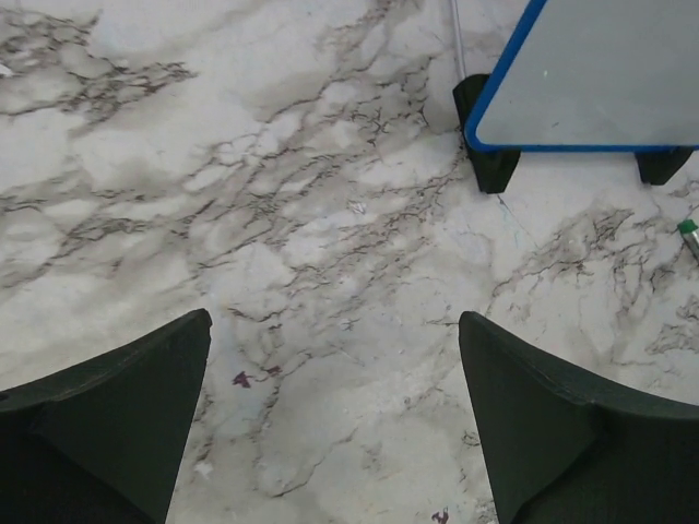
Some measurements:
### Which way is the marker at (683, 226) from the gripper, left or right?
right

### how far till the fingertips are even with the whiteboard at (593, 75)
Roughly is fine.
5 in

### sideways move needed to align with the whiteboard at (593, 75)? Roughly is fine.
right 5 in

### how far forward must the claw go to be level with the marker at (683, 226)
Roughly is fine.
6 in

